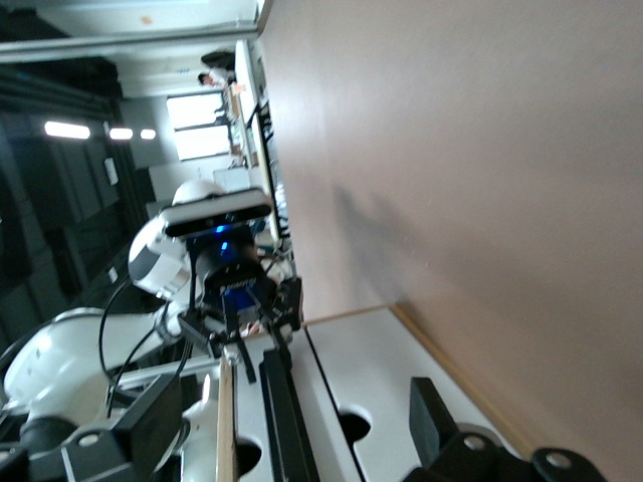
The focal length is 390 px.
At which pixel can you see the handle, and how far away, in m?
(281, 402), 0.274 m

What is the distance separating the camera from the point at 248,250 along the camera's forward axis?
437mm

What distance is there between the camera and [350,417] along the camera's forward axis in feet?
1.002

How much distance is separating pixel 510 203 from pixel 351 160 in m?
0.324

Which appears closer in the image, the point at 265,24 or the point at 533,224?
the point at 533,224

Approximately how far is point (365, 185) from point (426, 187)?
6.55 inches

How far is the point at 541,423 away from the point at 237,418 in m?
0.221

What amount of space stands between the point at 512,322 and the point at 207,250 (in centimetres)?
31.3

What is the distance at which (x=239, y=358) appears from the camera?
0.375 metres

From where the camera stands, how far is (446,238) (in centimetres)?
31.7

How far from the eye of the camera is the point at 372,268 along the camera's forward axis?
1.754ft

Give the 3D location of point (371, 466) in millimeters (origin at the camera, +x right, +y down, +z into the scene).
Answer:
(30, 145, 249)

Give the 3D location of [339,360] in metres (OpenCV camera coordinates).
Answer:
(0.014, 0.111, 0.363)

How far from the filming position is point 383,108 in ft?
1.295

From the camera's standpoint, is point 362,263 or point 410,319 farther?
point 362,263

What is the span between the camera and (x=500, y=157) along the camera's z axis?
0.763 ft

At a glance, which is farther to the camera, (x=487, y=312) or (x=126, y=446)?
(x=487, y=312)

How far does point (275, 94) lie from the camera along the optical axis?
3.714ft
